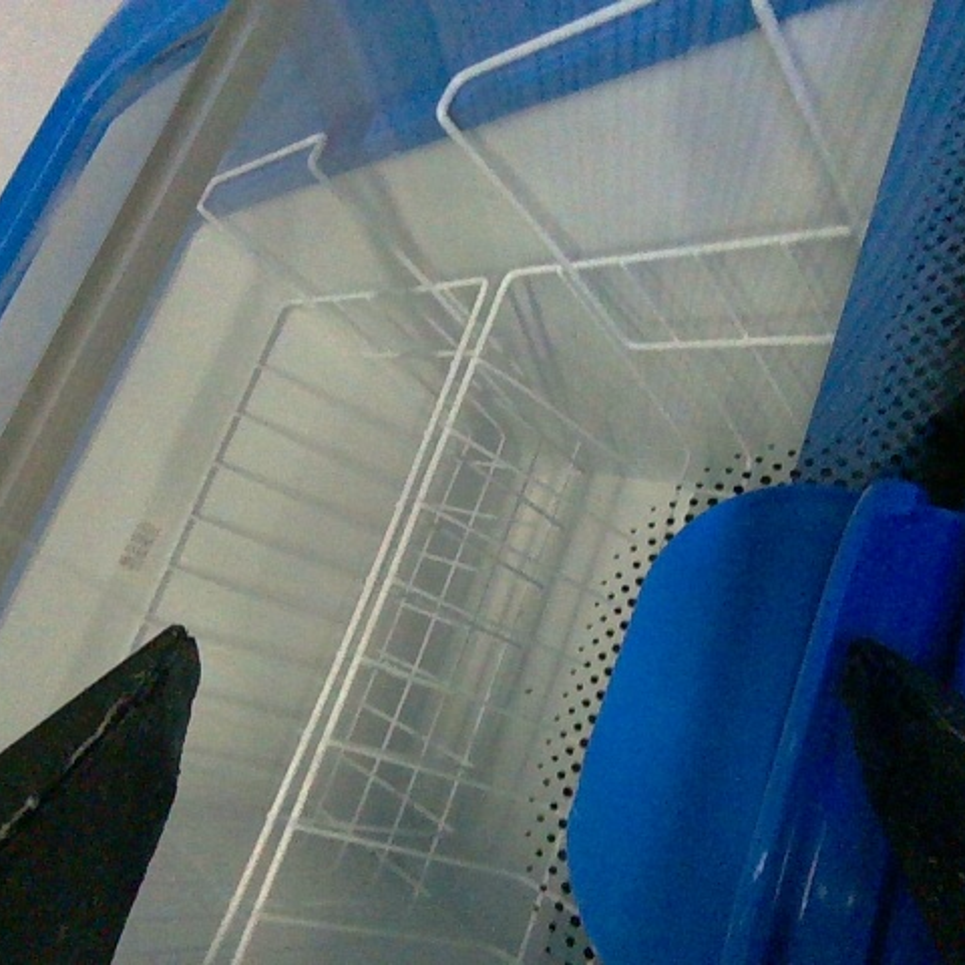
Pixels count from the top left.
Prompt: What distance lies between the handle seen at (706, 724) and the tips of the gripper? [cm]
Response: around 3.0 centimetres

